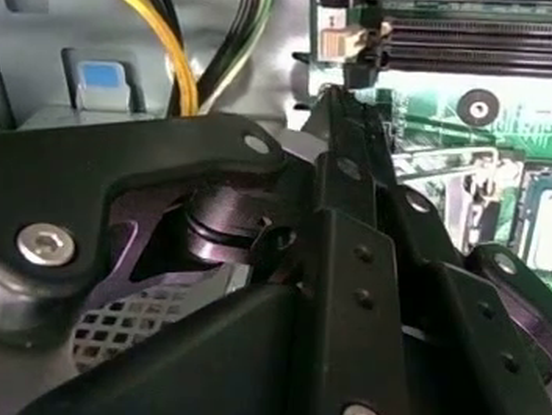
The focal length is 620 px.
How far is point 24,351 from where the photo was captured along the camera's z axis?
0.233 feet

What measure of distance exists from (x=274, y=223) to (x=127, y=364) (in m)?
0.050

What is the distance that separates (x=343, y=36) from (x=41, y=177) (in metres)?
0.093

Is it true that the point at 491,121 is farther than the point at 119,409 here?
Yes

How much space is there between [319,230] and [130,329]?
0.053 m

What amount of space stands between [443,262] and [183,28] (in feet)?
0.384

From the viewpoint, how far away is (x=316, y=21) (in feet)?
0.554

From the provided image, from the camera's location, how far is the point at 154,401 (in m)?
0.065

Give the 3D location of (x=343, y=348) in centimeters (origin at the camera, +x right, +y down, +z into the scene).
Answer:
(0.8, 1.6, 7.3)

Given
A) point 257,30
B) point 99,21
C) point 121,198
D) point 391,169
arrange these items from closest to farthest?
point 121,198, point 391,169, point 257,30, point 99,21

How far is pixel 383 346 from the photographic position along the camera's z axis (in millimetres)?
77

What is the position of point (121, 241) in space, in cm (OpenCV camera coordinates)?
(-2.4, 0.5, 9.8)

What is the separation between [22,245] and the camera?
0.071 m

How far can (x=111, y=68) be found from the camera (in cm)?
20.1

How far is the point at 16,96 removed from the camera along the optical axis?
21.5 cm

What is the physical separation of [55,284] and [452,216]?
151mm

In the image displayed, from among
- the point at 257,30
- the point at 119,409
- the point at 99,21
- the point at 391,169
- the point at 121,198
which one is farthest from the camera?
the point at 99,21

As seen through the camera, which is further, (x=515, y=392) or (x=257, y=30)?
(x=257, y=30)

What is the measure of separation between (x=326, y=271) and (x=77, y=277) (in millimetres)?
33

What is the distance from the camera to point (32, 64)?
0.207 metres

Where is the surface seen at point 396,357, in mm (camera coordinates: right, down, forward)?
(15, 18, 76)

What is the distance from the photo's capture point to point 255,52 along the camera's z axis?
0.188 m
